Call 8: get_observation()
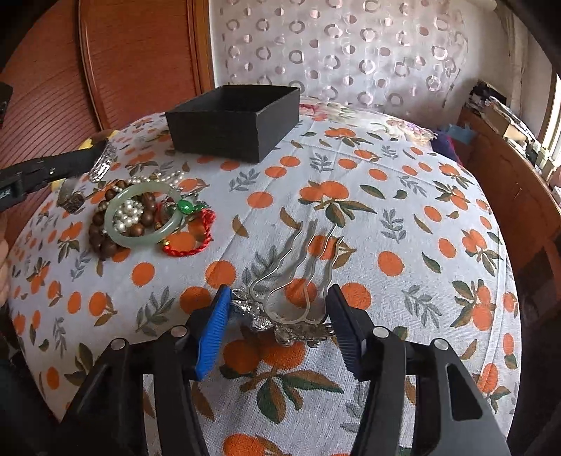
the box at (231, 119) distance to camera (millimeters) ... 182
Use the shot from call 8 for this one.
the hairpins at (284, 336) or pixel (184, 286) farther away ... pixel (184, 286)
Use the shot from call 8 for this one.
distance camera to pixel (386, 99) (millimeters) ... 1500
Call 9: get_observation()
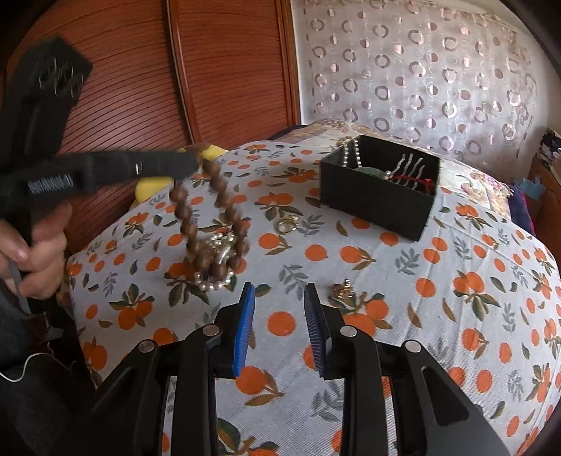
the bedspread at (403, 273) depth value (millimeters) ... 172
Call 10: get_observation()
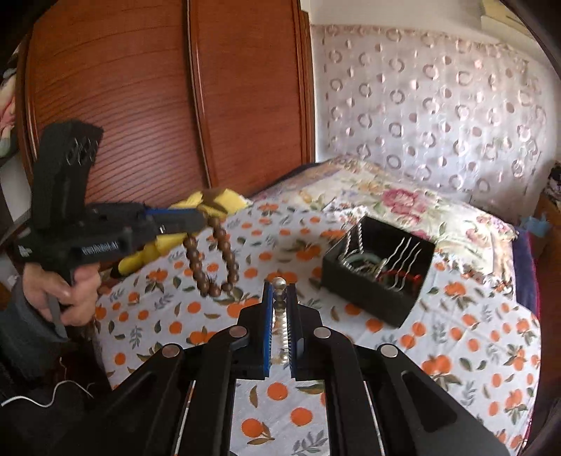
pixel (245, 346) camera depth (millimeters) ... 76
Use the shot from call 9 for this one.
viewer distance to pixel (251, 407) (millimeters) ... 108
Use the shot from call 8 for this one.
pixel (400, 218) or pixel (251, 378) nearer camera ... pixel (251, 378)
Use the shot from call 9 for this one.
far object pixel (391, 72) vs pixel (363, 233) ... pixel (391, 72)
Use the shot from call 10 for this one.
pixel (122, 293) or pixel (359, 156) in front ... pixel (122, 293)
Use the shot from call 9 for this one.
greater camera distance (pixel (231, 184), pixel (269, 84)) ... pixel (269, 84)
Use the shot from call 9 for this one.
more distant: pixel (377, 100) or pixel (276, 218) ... pixel (377, 100)
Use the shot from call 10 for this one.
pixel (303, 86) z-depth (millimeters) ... 1094
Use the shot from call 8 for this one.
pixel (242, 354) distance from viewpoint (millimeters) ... 105
